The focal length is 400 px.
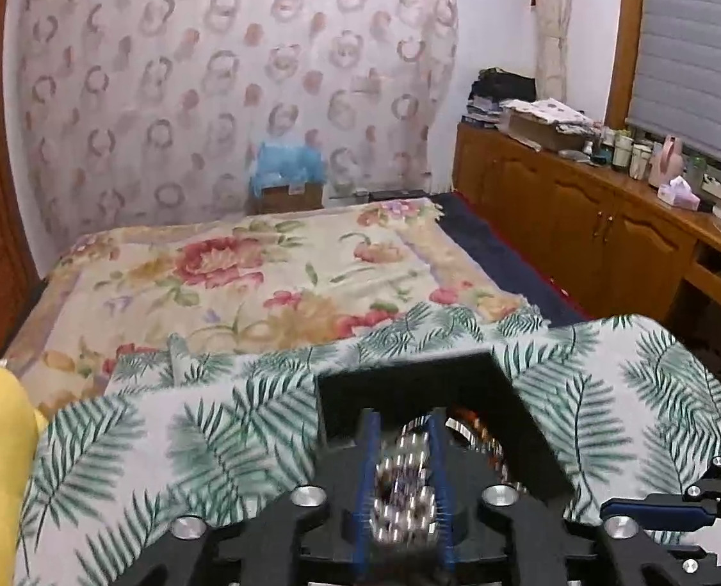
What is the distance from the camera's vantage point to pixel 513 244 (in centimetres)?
181.2

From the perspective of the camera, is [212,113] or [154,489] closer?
[154,489]

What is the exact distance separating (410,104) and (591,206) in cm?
109.9

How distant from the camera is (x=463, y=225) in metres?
1.30

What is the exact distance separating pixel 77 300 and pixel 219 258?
43.2cm

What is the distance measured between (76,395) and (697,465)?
91.0cm

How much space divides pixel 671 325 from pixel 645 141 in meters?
0.92

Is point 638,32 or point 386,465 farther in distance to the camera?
point 638,32

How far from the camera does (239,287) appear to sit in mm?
964

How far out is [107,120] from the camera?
1485mm

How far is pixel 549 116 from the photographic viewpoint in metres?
1.45

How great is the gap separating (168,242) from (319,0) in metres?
1.38

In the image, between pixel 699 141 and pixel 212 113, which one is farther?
pixel 212 113

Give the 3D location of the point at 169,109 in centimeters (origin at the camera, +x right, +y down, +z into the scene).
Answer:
(-93.3, -88.6, 158.7)

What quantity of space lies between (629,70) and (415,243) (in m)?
1.47

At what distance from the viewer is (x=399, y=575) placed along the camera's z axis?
177 millimetres

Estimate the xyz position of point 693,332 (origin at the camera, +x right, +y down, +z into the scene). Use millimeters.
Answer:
(1343, 136, 1175)

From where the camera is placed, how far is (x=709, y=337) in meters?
1.13

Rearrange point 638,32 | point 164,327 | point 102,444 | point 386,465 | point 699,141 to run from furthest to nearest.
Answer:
point 638,32, point 699,141, point 164,327, point 102,444, point 386,465

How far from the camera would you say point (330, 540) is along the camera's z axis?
0.06 meters

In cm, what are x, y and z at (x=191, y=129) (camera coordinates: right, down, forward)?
(-83.4, -79.9, 168.3)

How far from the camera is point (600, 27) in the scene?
4.563 ft

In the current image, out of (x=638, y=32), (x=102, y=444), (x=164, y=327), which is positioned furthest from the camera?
(x=638, y=32)
